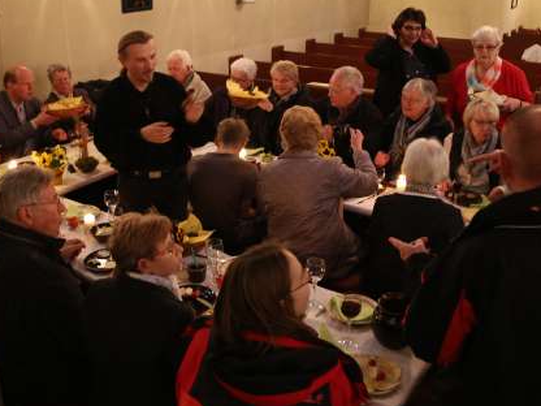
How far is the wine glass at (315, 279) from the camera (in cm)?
260.9
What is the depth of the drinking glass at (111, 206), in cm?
359.4
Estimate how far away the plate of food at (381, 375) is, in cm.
215.5
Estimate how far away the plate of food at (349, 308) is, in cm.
252.2
